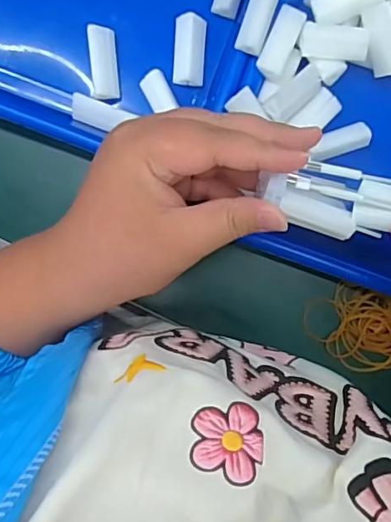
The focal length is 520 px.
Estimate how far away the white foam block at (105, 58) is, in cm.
35.9
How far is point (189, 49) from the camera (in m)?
0.359
